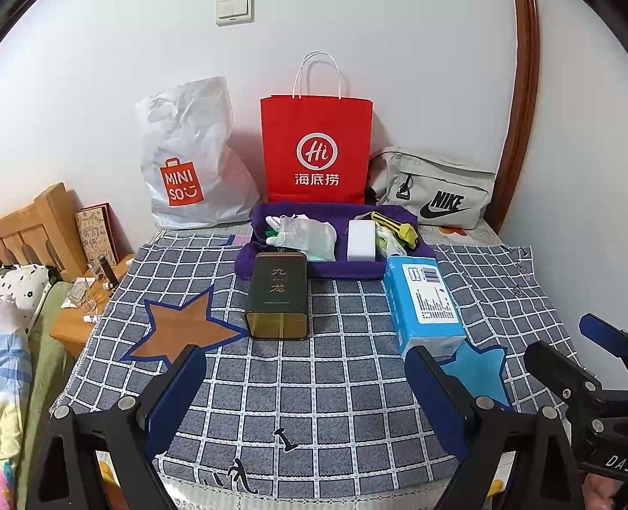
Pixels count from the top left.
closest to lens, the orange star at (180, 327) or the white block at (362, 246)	the orange star
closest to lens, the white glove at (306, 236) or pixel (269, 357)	pixel (269, 357)
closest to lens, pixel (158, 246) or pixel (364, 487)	pixel (364, 487)
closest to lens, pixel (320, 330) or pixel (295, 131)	pixel (320, 330)
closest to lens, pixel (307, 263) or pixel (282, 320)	pixel (282, 320)
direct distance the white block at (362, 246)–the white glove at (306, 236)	103mm
